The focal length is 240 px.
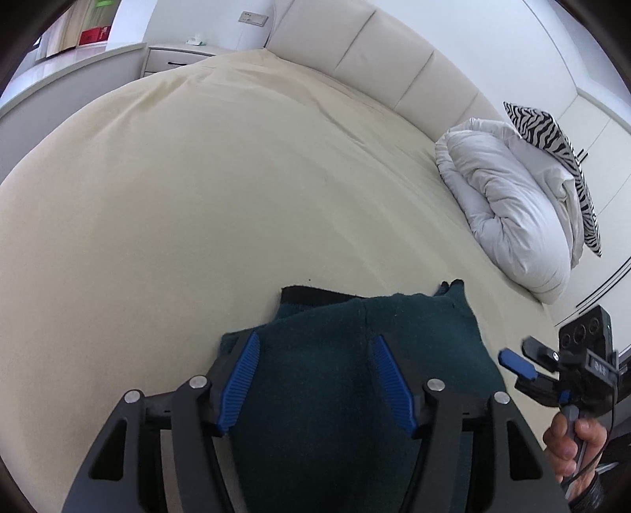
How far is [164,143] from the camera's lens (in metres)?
0.164

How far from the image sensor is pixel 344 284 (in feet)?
0.585

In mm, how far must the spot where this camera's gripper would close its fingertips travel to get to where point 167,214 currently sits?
120

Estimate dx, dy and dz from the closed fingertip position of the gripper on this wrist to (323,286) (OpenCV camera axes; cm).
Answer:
(0.6, -2.5, 3.7)

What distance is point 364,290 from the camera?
18.6 cm

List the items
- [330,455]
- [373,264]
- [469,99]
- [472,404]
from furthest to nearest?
[469,99], [373,264], [330,455], [472,404]

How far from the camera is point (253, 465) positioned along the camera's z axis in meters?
0.079

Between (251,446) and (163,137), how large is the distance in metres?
0.246

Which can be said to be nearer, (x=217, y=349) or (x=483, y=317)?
(x=217, y=349)

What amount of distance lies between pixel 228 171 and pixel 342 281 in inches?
5.17

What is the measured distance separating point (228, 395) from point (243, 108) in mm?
345

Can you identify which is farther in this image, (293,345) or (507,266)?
(507,266)

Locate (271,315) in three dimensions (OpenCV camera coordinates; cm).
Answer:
(-2.5, 2.5, 13.5)

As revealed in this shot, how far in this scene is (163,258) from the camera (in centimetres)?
11.7

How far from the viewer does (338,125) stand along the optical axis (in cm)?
42.1

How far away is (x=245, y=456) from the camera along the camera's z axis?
3.18 inches

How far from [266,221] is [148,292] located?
0.098 metres

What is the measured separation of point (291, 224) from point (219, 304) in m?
0.090

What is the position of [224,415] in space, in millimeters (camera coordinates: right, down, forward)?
(-28, 44, 61)

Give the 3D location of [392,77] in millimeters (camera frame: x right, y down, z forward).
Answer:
(435, -1105, 989)

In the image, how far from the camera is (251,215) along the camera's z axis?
0.555 ft

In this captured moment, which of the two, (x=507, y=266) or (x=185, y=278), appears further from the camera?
(x=507, y=266)

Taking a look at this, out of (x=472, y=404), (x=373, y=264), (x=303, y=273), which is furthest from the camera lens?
(x=373, y=264)

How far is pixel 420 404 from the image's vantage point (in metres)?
0.064

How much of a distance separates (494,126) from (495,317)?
69.2 centimetres

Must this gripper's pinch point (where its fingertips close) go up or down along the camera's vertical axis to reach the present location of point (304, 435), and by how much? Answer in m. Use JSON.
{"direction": "down", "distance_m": 0.039}

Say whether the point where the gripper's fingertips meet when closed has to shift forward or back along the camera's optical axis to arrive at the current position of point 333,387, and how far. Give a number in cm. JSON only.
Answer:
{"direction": "back", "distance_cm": 2.3}
